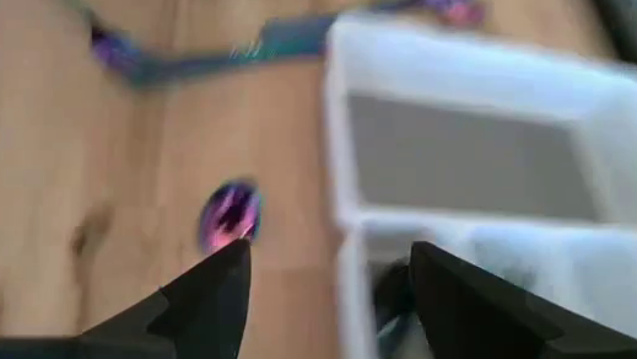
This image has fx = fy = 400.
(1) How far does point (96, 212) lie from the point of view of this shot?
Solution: 19.1 cm
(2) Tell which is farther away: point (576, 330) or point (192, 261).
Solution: Point (192, 261)
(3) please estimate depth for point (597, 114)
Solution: 34.0 cm
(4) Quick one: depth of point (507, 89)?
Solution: 30.9 cm
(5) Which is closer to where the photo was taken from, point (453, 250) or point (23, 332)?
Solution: Point (23, 332)
